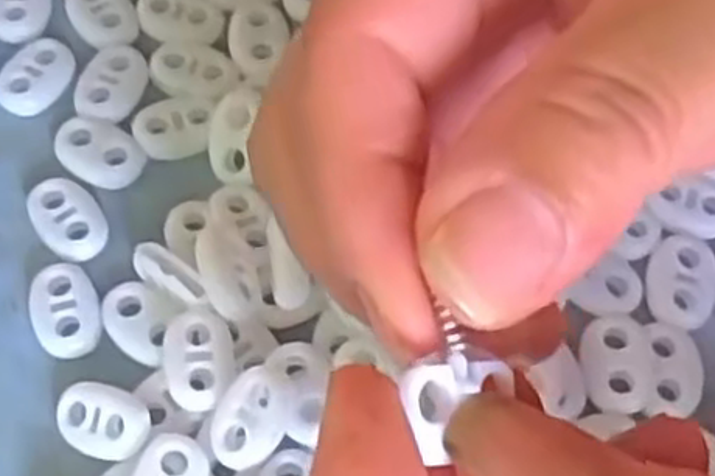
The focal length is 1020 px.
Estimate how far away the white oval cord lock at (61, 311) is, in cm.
22.9
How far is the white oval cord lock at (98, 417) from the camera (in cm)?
21.7
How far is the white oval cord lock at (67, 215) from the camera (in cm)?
23.8
